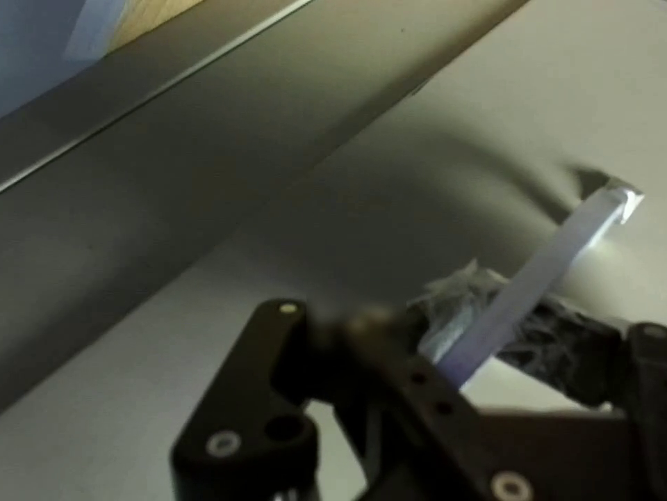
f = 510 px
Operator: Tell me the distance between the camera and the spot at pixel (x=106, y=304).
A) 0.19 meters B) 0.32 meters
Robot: A
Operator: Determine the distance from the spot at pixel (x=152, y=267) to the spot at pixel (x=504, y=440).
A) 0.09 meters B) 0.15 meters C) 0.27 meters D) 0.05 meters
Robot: B
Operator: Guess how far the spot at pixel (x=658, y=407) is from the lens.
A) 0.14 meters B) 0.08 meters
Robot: B
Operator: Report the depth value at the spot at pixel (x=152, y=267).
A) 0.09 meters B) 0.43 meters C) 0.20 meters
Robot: C
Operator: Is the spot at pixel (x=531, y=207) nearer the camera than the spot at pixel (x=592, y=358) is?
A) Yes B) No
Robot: B
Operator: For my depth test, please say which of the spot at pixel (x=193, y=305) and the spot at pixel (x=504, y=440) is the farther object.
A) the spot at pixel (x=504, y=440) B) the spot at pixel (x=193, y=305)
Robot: B
